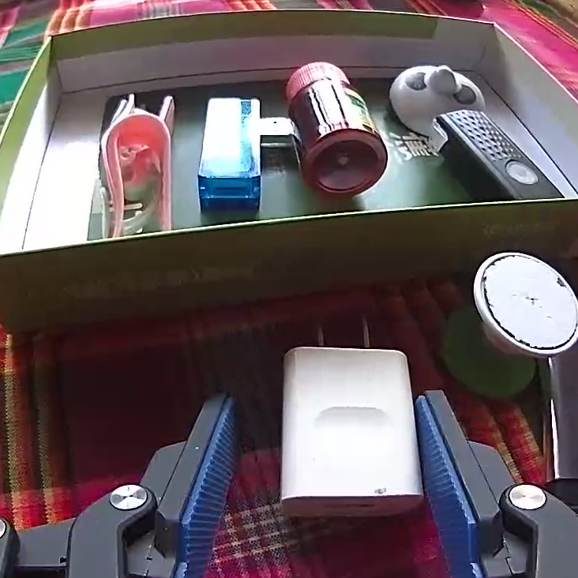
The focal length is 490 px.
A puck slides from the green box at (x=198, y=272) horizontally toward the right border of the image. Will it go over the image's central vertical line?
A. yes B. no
A.
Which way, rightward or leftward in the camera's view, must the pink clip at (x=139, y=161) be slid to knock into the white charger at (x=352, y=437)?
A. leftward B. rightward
B.
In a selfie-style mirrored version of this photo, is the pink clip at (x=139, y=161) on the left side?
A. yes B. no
B.
